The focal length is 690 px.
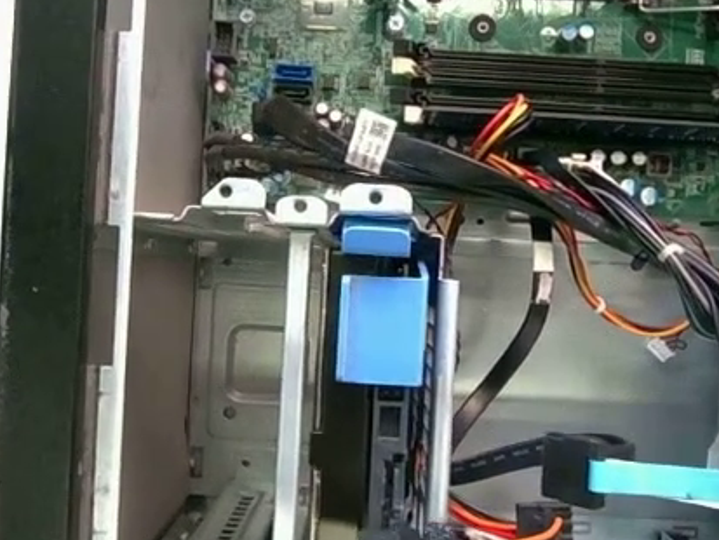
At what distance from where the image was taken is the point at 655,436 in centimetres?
32.3

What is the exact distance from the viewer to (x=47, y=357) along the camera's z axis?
0.151 metres

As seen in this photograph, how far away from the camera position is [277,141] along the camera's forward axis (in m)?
0.294

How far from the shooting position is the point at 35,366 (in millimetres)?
151

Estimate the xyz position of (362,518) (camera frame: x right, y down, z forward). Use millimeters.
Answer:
(1, 62, 172)

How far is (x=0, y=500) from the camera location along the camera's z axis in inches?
5.94

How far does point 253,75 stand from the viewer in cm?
30.8

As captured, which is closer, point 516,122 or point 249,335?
point 516,122

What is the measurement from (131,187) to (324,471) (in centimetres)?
8.3

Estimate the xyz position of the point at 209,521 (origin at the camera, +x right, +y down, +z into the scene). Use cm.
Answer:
(-5.8, 9.8, 26.9)

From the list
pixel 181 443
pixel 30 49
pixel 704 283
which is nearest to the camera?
pixel 30 49

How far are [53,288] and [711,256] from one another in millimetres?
269

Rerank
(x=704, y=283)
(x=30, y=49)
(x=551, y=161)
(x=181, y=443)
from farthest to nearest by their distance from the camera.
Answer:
(x=181, y=443) → (x=551, y=161) → (x=704, y=283) → (x=30, y=49)

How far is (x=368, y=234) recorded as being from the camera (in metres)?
0.163

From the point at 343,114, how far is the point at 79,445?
197 millimetres

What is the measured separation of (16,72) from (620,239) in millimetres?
201

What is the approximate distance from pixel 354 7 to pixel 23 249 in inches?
8.10

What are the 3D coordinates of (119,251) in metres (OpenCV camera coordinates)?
(-0.055, -0.004, 0.158)

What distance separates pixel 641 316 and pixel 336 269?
205 mm

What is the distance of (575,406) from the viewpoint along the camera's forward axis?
1.061ft

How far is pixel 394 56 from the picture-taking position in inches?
11.49

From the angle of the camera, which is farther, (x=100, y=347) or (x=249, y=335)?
(x=249, y=335)

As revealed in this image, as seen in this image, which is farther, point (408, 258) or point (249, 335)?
point (249, 335)
